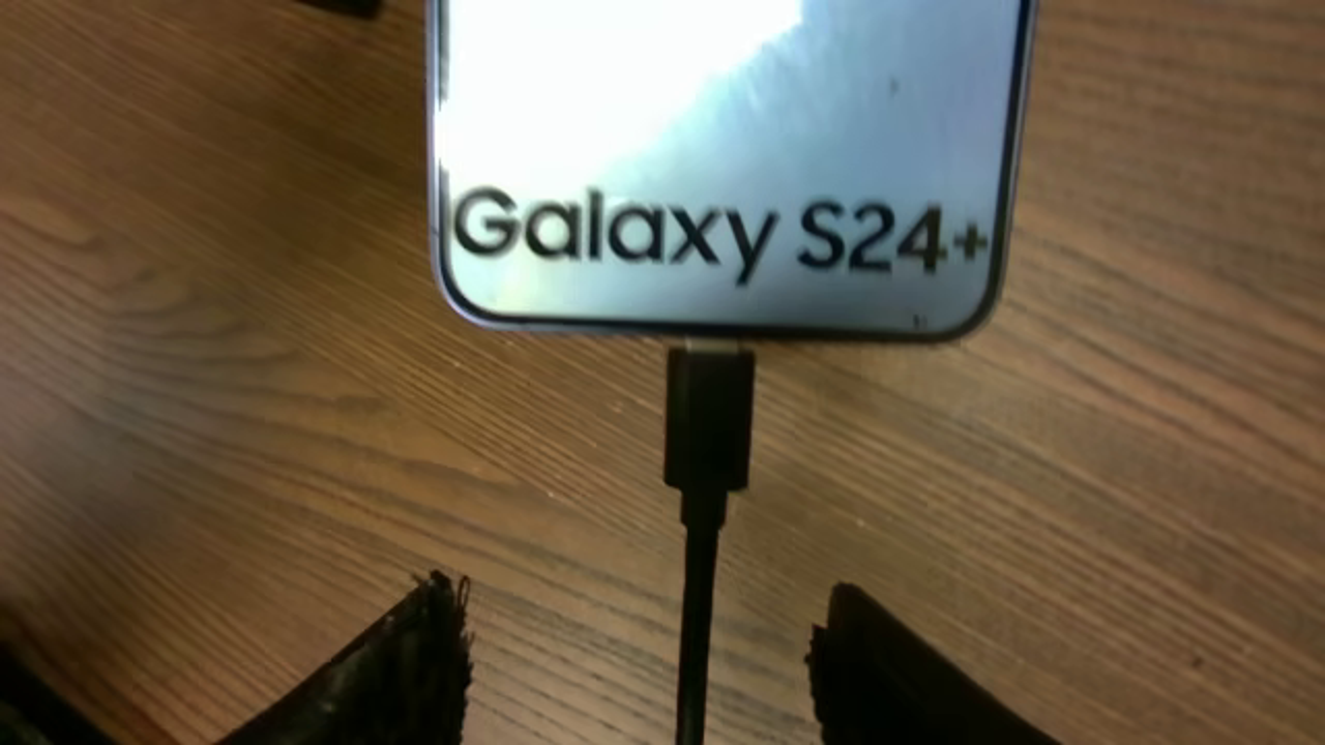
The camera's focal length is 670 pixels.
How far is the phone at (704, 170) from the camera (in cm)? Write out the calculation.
True size ≈ 7.2 cm
Opposite edges: (431, 170), (1015, 170)
Apparent size = 1015 − 431 = 584 px
Depth = focal length × true size ÷ apparent size = 670 × 7.2 ÷ 584 = 8.3 cm
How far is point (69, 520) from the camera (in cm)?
32.0
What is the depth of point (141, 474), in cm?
30.9
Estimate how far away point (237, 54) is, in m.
0.302
